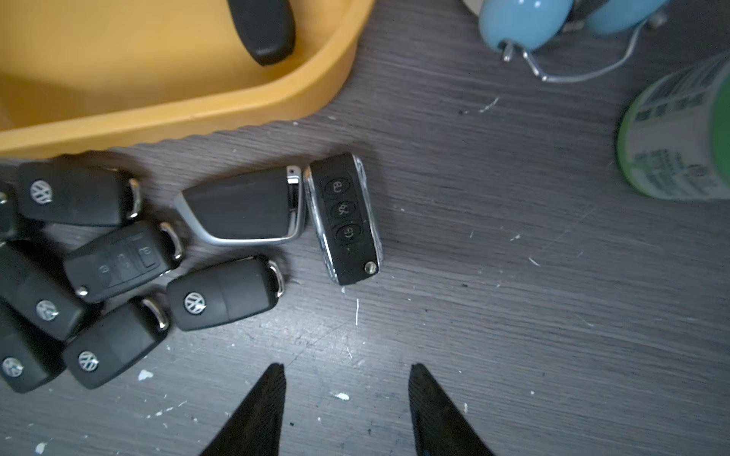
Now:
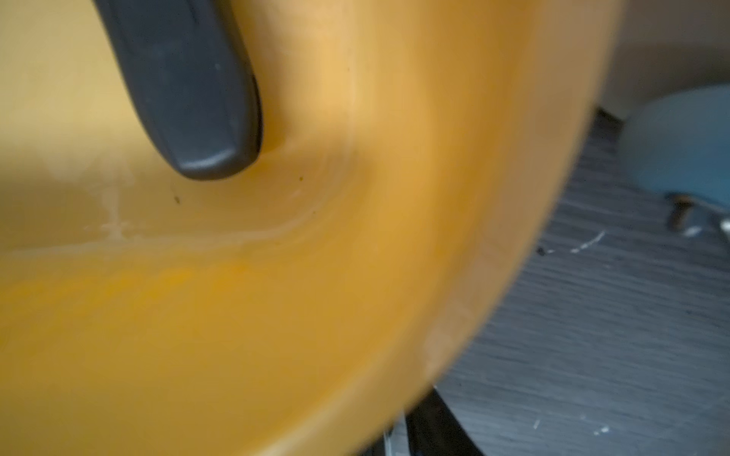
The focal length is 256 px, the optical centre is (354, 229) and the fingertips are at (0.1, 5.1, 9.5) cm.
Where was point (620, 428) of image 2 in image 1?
[527, 235]
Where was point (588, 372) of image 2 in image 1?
[500, 194]
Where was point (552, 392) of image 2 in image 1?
[478, 210]
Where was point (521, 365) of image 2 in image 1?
[456, 191]
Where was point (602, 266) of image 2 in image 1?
[499, 120]
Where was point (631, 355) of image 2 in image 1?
[527, 180]
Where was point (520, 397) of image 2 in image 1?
[458, 214]
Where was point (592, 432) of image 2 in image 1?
[509, 239]
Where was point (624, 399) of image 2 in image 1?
[527, 213]
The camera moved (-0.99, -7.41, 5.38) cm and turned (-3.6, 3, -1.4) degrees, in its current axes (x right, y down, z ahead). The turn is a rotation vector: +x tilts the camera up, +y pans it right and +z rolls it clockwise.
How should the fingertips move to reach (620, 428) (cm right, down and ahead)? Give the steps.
Match in image 1: (527, 235)
Lens distortion: small
Without the rotation = (527, 235) rotated by (3.6, -3, 1.4) degrees = (508, 223)
Shift in y = 223 - 428 = -205 px
Pixels from centre = 223 - 229 = -6 px
Depth = (focal length * move down - pixels from centre * move ahead) / shift = (256 * (-7.41) - (-6) * 5.38) / (-205) = (-1896.96 - (-32.28)) / (-205) = -1864.68 / (-205) = 9.1 cm
Right of the camera ~ 9.5 cm
Down from the camera ~ 6.6 cm
From the fingertips = (right, down, depth) - fingertips = (9.5, 6.6, 9.1) - (0.1, 5.1, 9.5) = (9.4, 1.5, -0.4) cm
Would the fingertips close on that exact spot? no
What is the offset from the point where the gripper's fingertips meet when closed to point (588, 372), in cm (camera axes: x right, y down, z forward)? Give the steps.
Match in image 1: (500, 194)
Lens distortion: small
Without the rotation = (500, 194) rotated by (3.6, -3, 1.4) degrees = (485, 182)
Shift in y = 182 - 372 = -190 px
Pixels from centre = 182 - 229 = -47 px
Depth = (focal length * move down - pixels from centre * move ahead) / shift = (256 * (-7.41) - (-47) * 5.38) / (-190) = (-1896.96 - (-252.86)) / (-190) = -1644.1 / (-190) = 8.7 cm
Right of the camera ~ 8.0 cm
Down from the camera ~ 4.6 cm
From the fingertips = (right, down, depth) - fingertips = (8.0, 4.6, 8.7) - (0.1, 5.1, 9.5) = (7.9, -0.5, -0.8) cm
Would the fingertips close on that exact spot? no
